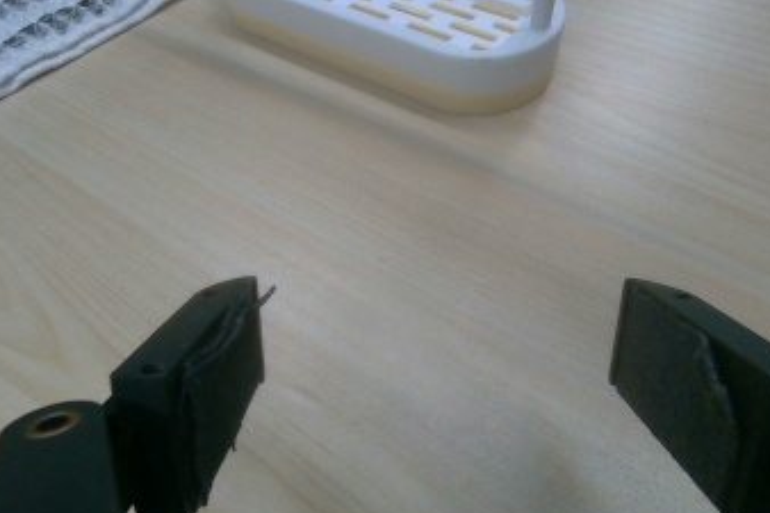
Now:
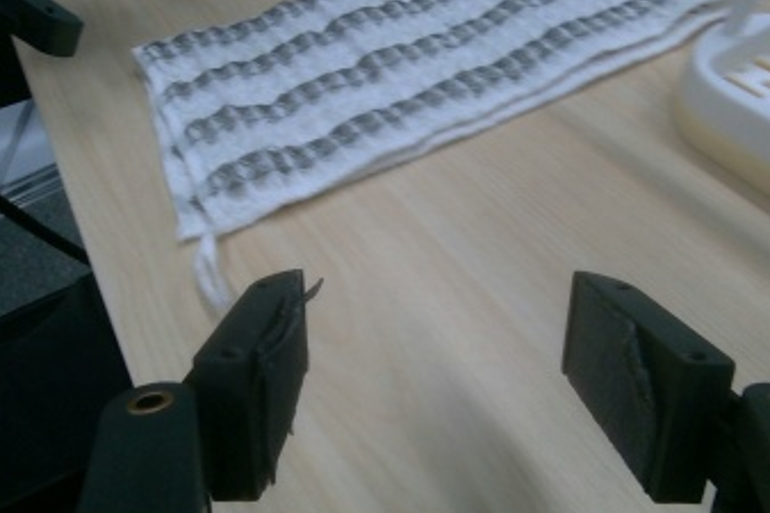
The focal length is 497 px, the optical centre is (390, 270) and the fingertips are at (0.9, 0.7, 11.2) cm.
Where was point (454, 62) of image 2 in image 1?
[41, 9]
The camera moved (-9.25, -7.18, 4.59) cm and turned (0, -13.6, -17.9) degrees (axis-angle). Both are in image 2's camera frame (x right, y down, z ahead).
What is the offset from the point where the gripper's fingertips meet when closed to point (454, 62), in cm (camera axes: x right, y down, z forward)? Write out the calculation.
In image 1: (41, 9)
Lens distortion: small
Corrected for the turn = (41, 9) rotated by (0, 13.6, 17.9) degrees = (275, -32)
Parallax in x = 275 - 454 = -179 px
Pixels from centre = 275 - 390 = -115 px
Depth = (focal length · move right - pixels from centre · move ahead) / parallax = (497 · (-9.25) - (-115) · 4.59) / (-179) = (-4597.25 - (-527.85)) / (-179) = -4069.4 / (-179) = 22.7 cm
Right of the camera = (x - centre x) · depth / focal length = (454 - 390) · 22.7 / 497 = 2.9 cm
Down from the camera = (y - centre y) · depth / focal length = (62 - 270) · 22.7 / 497 = -9.5 cm
Offset = (right, down, depth) - fingertips = (2.9, -9.5, 22.7) - (0.9, 0.7, 11.2) = (2.0, -10.2, 11.5) cm
Would closing now pinch that exact spot? no
